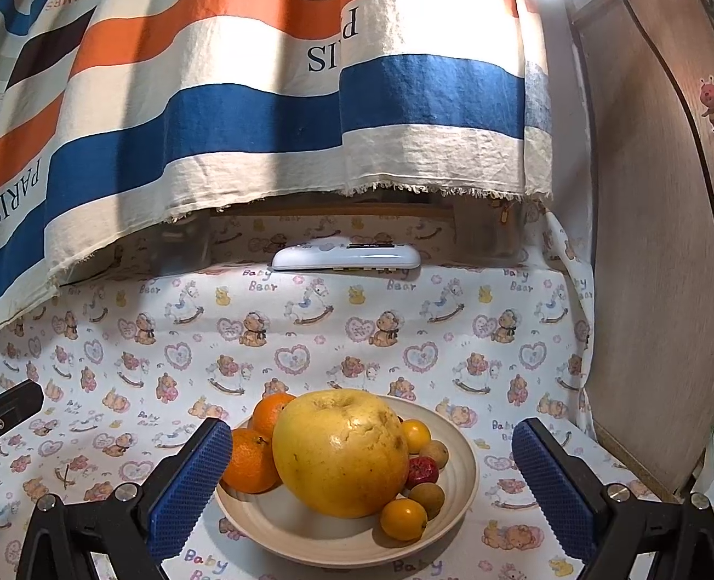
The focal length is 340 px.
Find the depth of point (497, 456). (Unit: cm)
27.3
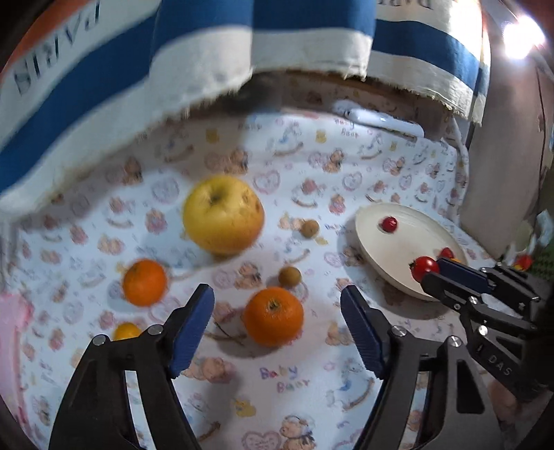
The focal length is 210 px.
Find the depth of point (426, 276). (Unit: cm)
12.9
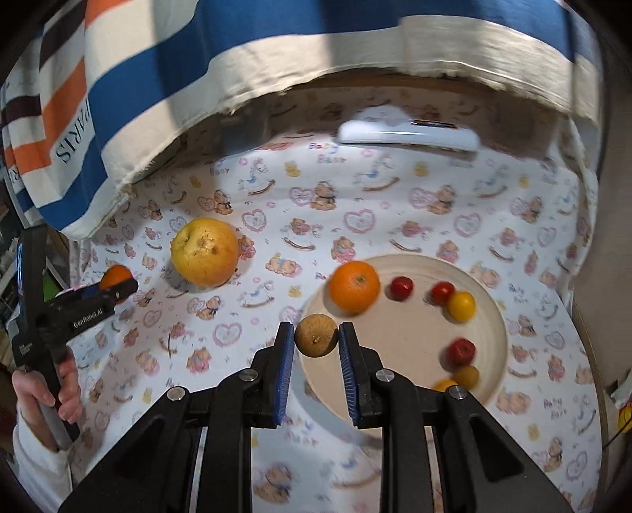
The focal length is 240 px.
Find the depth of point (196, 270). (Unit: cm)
25.7
